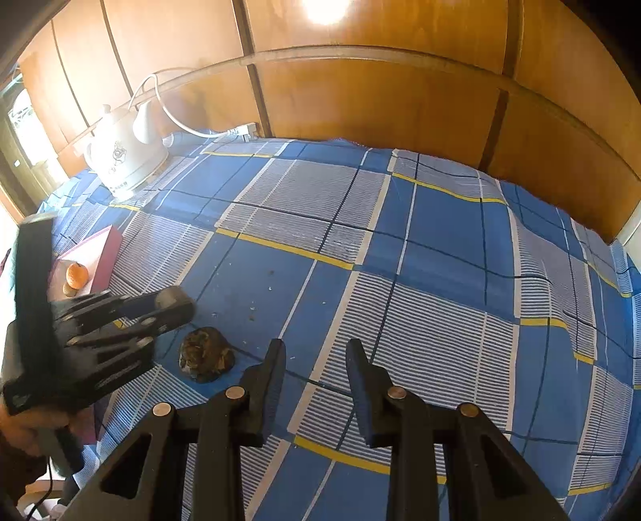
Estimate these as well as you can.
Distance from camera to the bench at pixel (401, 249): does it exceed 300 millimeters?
No.
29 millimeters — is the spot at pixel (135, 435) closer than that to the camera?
No.
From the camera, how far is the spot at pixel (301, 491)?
129 millimeters.
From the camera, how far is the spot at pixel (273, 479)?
136 millimeters.
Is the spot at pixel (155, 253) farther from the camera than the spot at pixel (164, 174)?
No.
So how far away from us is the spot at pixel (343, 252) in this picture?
237 millimeters.
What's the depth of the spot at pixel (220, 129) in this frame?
416 millimeters.
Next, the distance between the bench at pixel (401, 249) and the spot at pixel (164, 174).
432 millimeters.
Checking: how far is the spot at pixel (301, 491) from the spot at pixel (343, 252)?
214 millimeters.
